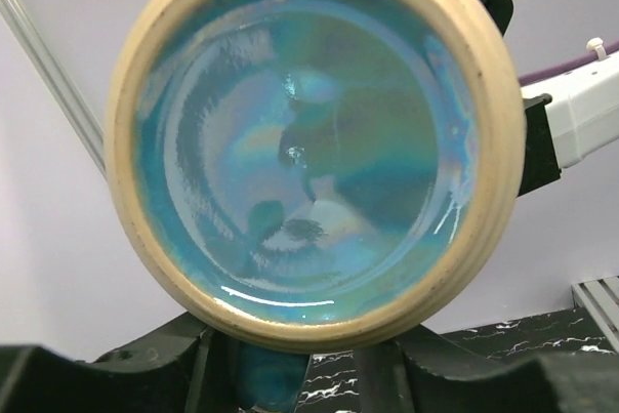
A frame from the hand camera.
- In this picture, how far from the camera is the handle at (270,377)? Reply in plain English.
- The camera is 3.8 inches from the handle at (270,377).
- The handle at (270,377), left or right of the fingertips, and how much? Reply in plain English.
- That's 0.3 inches to the left.
